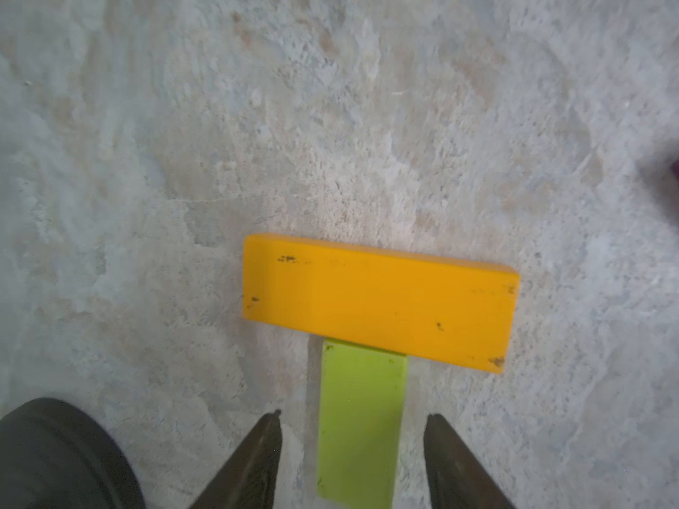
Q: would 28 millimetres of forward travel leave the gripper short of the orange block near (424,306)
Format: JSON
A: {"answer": false}
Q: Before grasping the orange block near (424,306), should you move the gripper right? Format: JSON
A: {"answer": true}
